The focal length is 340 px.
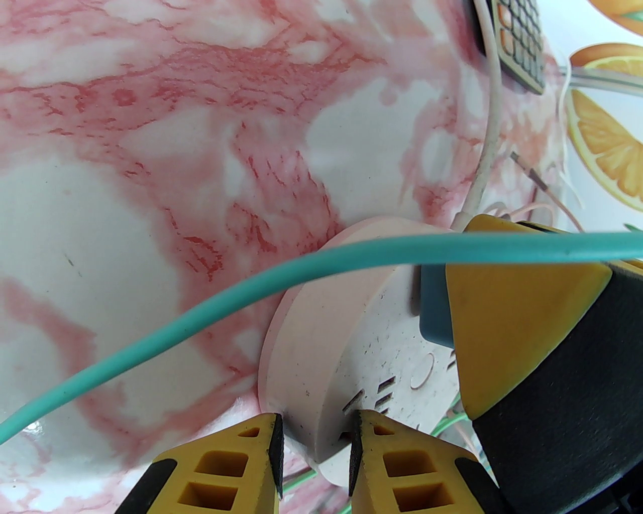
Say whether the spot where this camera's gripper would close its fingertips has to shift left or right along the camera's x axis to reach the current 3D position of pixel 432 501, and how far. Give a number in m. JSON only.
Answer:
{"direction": "right", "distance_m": 0.032}

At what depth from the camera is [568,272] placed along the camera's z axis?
40 mm

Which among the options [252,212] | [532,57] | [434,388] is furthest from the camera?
[532,57]

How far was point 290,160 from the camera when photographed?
0.297 ft

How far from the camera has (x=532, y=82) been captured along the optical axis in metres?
0.191

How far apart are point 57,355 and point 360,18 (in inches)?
5.30

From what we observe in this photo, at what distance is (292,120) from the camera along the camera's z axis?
87mm

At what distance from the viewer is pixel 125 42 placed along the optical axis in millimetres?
54

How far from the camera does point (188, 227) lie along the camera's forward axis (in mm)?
76

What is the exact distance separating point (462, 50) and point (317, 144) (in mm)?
119

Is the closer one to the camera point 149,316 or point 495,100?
point 149,316

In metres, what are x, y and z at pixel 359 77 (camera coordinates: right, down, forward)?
(0.016, -0.060, 0.099)

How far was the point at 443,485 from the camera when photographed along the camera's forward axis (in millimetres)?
53

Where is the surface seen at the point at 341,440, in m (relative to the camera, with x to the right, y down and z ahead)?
(0.009, 0.054, 0.090)

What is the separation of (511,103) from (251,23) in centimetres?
21.0

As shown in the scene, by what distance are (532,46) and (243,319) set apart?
278mm

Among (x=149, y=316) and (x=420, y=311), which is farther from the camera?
(x=420, y=311)

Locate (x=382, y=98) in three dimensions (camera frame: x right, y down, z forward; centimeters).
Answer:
(2.5, -5.6, 10.8)

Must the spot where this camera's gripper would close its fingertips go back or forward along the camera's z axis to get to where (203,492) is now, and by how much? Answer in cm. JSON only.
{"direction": "back", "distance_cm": 3.5}

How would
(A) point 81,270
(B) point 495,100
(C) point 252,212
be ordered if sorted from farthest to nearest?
(B) point 495,100, (C) point 252,212, (A) point 81,270

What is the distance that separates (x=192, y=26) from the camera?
63mm

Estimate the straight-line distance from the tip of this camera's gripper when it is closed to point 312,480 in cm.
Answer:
7.2

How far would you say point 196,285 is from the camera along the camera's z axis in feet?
0.265

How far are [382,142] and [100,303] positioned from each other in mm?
100

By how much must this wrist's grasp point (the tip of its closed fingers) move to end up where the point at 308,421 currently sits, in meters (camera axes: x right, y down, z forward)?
(0.004, -0.002, -0.009)

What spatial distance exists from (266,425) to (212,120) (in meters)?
0.077

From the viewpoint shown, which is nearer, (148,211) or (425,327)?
(148,211)
